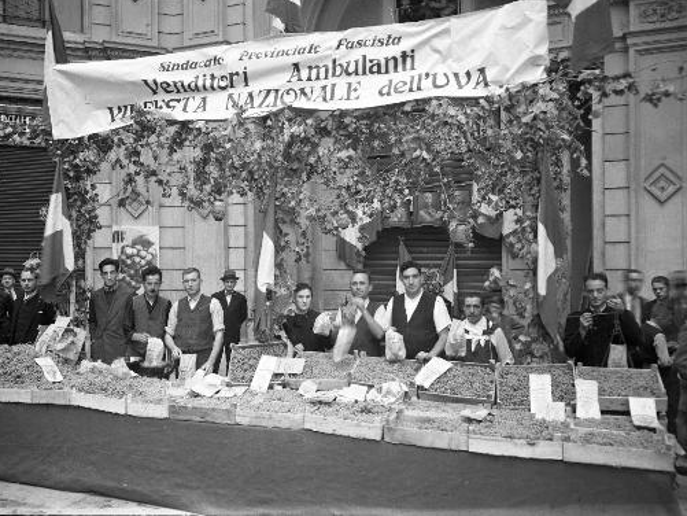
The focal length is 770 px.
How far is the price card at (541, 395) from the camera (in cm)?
557.4
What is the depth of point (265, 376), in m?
6.523
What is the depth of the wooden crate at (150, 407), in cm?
627.0
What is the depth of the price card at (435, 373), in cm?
609.8
